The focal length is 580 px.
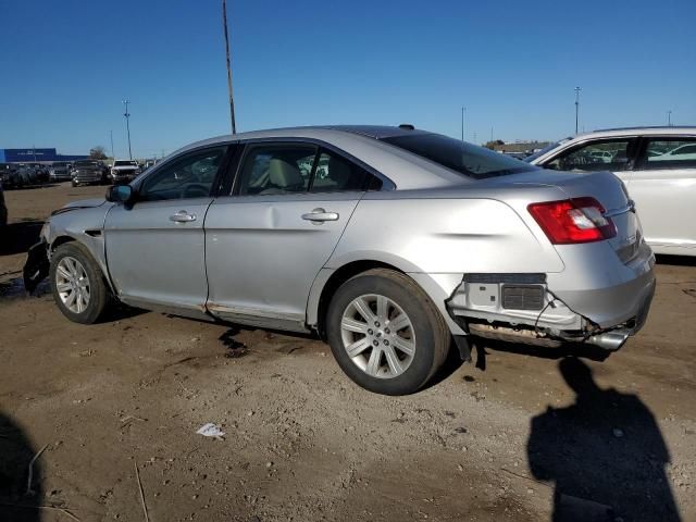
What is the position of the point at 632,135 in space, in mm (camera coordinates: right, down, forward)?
(3236, -1429, 6562)

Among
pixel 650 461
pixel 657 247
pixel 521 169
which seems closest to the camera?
pixel 650 461

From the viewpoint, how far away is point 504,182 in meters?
3.25

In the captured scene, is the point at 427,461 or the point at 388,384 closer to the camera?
the point at 427,461

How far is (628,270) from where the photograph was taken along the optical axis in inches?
122

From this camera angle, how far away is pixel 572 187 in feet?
10.1

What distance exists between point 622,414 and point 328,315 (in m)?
1.79

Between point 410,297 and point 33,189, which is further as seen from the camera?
point 33,189

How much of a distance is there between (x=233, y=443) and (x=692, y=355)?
3218 mm

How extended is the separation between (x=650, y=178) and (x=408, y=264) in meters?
4.40

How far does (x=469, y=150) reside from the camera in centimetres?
402

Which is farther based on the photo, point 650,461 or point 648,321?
point 648,321

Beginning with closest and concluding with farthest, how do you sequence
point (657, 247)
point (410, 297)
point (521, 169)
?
point (410, 297) → point (521, 169) → point (657, 247)

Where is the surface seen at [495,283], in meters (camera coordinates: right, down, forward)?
(0.77, 0.12, 3.02)

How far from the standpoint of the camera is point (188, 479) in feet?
9.02

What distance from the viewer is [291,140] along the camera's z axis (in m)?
3.98

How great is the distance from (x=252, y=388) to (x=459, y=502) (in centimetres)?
167

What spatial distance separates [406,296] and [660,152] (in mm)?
4721

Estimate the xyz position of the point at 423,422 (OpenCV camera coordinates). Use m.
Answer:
(0.42, 0.90, 3.22)

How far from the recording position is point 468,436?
3068mm

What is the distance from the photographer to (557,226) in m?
2.93

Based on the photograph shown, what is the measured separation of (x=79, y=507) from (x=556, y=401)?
259 centimetres

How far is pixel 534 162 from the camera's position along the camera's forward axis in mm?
7047
